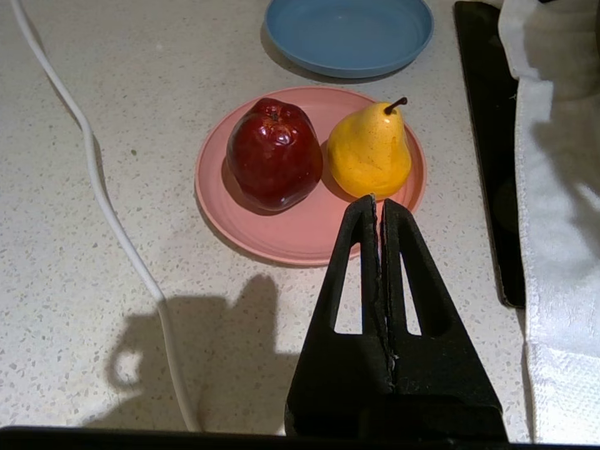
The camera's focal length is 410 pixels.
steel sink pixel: can't see any steel sink
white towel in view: yes
